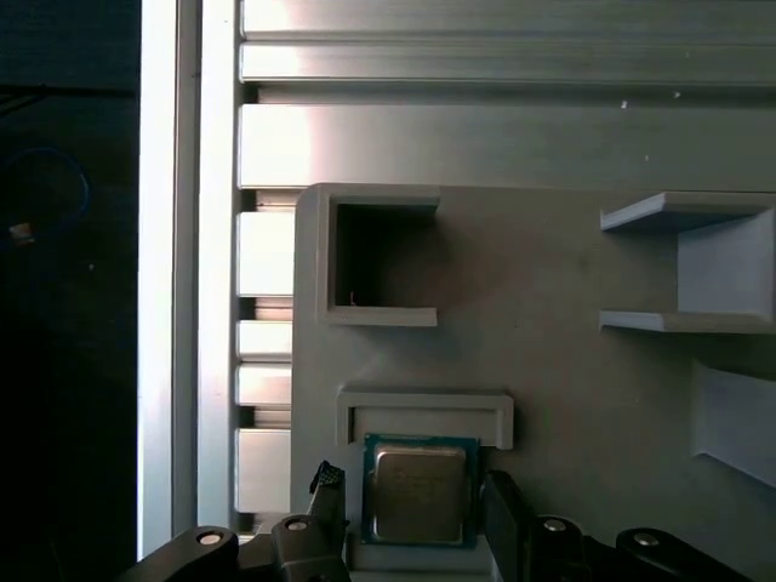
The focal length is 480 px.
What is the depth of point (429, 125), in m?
0.174
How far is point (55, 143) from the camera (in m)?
1.039
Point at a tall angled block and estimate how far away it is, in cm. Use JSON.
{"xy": [725, 230], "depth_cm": 14.3}
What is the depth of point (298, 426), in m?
0.169
